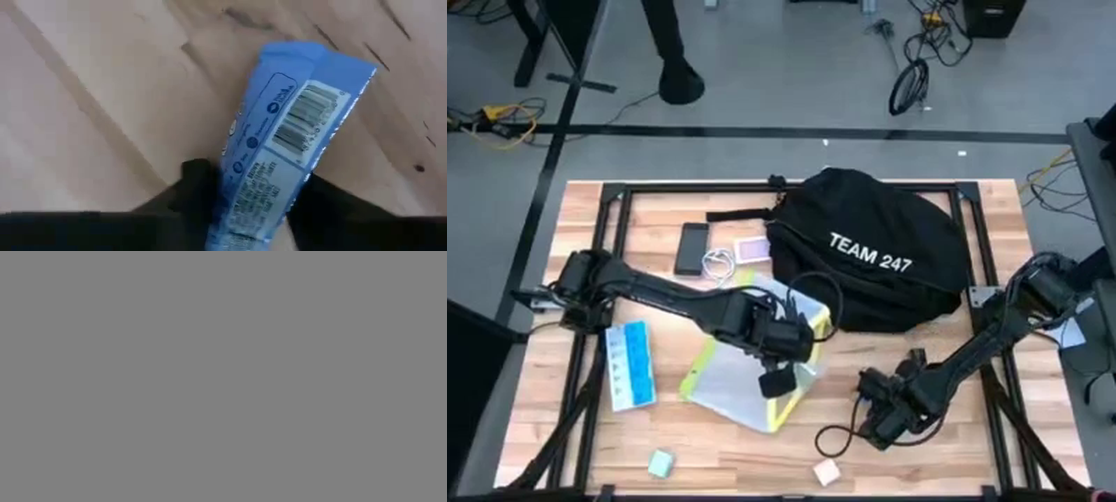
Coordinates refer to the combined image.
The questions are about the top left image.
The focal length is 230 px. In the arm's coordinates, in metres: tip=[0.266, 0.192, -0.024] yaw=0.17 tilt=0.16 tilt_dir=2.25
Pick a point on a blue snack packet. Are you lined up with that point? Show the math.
Blue snack packet: pixel (279, 147)
Where the gripper would land: (246, 165)
Gap right in the picture ≈ 0.009 m
Gap up in the picture ≈ 0.021 m
Picture right, in the arm's axes = (cos(yaw), sin(yaw)) = (cos(0.17), sin(0.17)) = (0.986, 0.169)
Picture up, in the arm's axes = (-sin(yaw), cos(yaw)) = (-0.169, 0.986)
Move = gap right * picture right + gap up * picture up = 0.009 * (0.986, 0.169) + 0.021 * (-0.169, 0.986) = (0.005, 0.022) m
Target = tip + move = (0.266, 0.192) + (0.005, 0.022) = (0.271, 0.214) m
Length of the move = sqrt(0.005^2 + 0.022^2) = 0.023 m
Lined up (within 0.02 m)? 0.023 >= 0.02, so no
